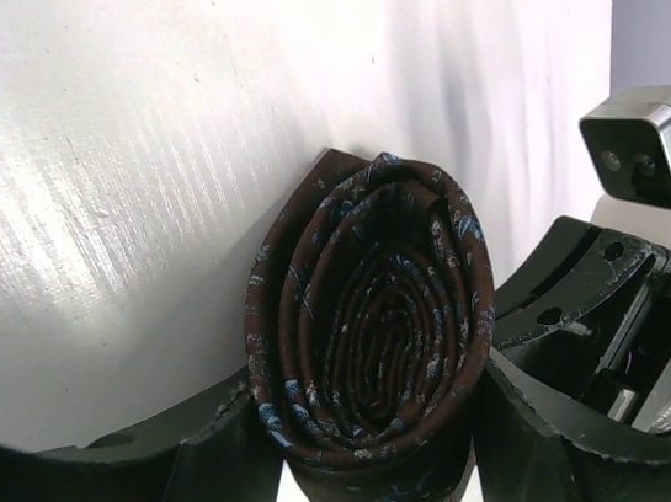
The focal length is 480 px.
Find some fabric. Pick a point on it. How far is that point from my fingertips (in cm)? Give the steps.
Where the fingertips would meet: pixel (377, 350), depth: about 14.9 cm
Fabric: pixel (369, 304), depth: about 13.2 cm
Forward = object depth - fingertip depth = 13.2 - 14.9 = -1.7 cm
Right of the fingertips: about -0.2 cm
Down from the fingertips: about -1.5 cm
Distance = sqrt(forward^2 + right^2 + down^2) = sqrt((-1.7)^2 + (-0.2)^2 + (-1.5)^2) = 2.3 cm
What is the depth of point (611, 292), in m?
0.166
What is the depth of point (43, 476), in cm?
4.4
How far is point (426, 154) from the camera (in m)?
0.202
